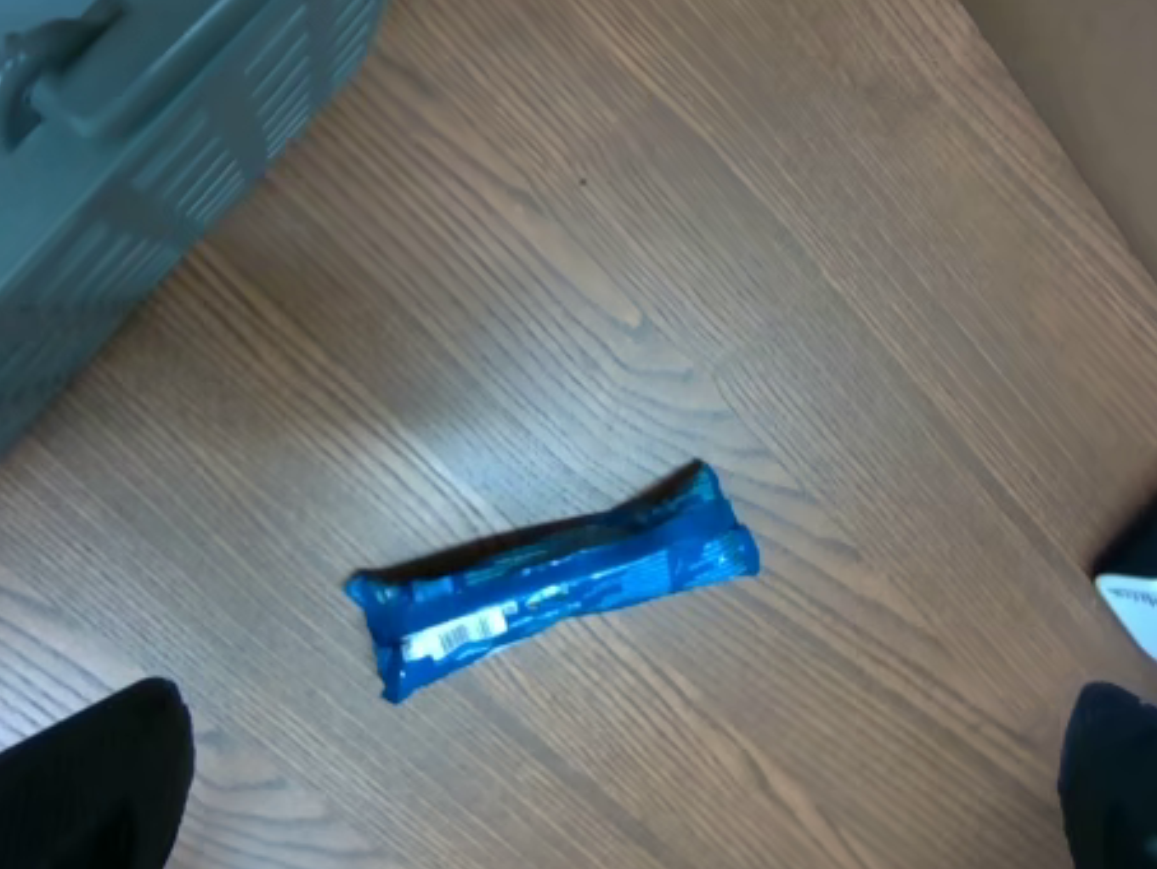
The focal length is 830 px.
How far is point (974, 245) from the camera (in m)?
0.472
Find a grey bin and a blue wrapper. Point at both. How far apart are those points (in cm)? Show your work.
Grey bin: at (26, 164), depth ≈ 16.2 cm
Blue wrapper: at (666, 546), depth ≈ 40.1 cm
Gap in the image plane ≈ 17.7 cm
Depth gap = 40.1 − 16.2 = 23.9 cm
Total distance = √(gap in the image plane² + depth gap²) = √(17.7² + 23.9²) = 29.7 cm
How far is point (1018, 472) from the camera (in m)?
0.495
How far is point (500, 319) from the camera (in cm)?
40.2
